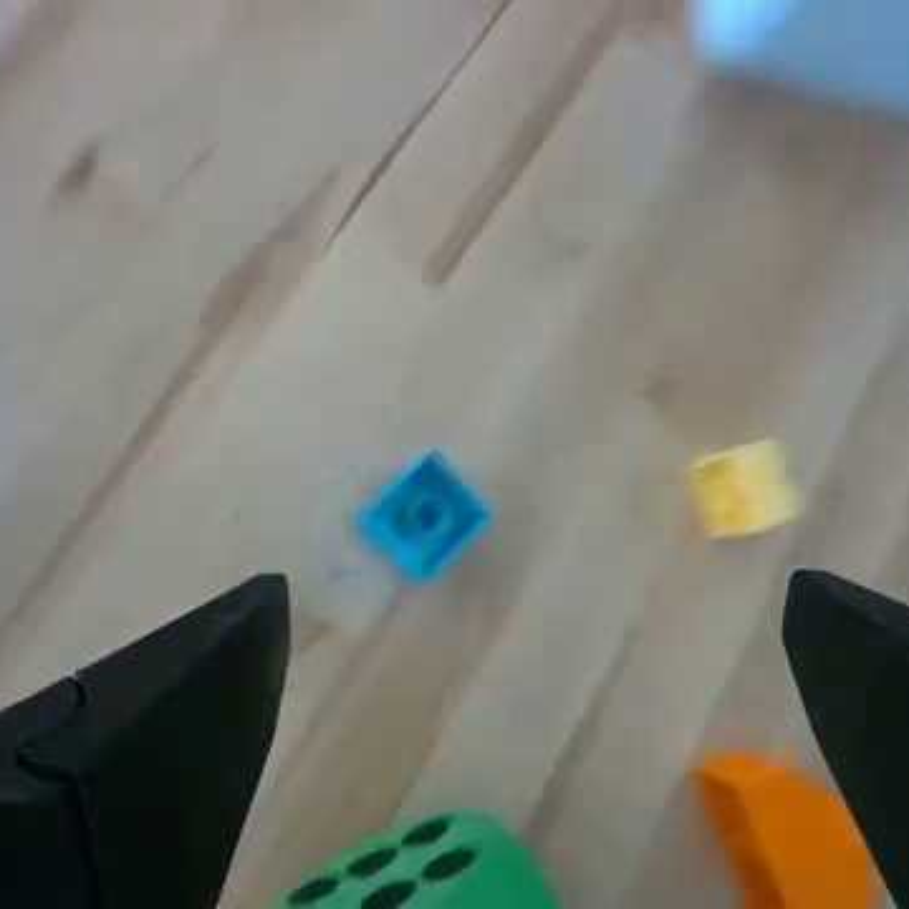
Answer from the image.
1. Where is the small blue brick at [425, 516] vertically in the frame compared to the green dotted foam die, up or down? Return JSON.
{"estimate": "up"}
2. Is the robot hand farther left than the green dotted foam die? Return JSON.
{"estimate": false}
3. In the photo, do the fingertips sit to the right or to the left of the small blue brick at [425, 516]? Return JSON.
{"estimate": "right"}
